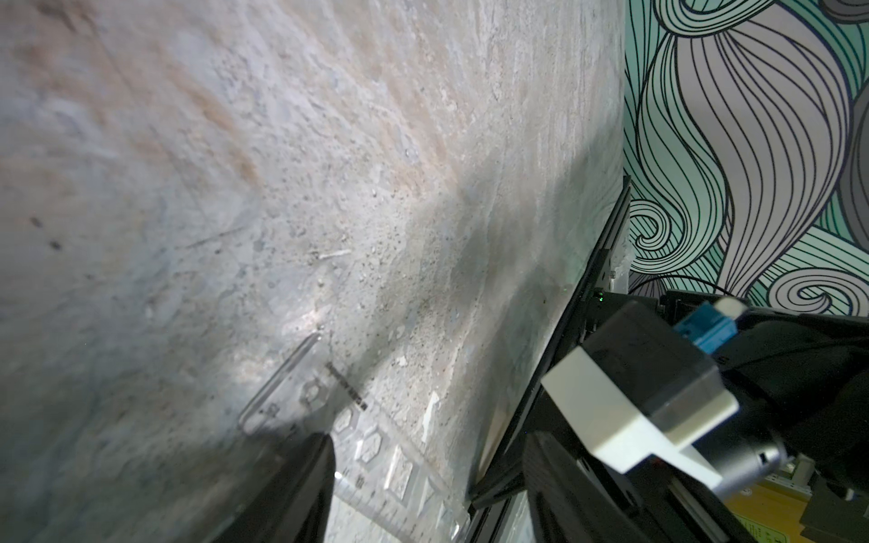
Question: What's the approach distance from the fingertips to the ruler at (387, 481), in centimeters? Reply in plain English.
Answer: The axial distance from the jaws to the ruler at (387, 481) is 1.6 cm.

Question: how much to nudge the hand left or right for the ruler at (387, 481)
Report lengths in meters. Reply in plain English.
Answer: The left/right gap between the gripper fingers and the ruler at (387, 481) measures 0.017 m to the left.

